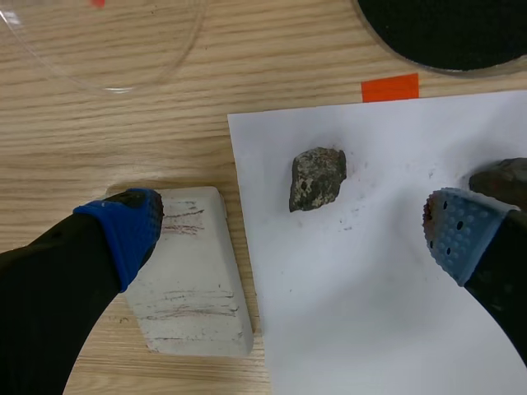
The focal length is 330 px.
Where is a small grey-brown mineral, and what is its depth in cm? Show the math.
Position in the image: (319, 169)
Edge pixels: (293, 178), (341, 183)
Apparent span = √((341 − 293)² + (183 − 178)²) = 48 px
Actual span ≈ 1.9 cm
Distance from the camera = focal length × actual span / apparent span = 330 × 1.9 / 48 = 13.1 cm
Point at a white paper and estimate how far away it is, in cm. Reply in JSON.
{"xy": [365, 318], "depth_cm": 17.2}
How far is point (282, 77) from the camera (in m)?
0.124
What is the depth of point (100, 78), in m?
0.134
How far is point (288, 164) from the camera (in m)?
0.139
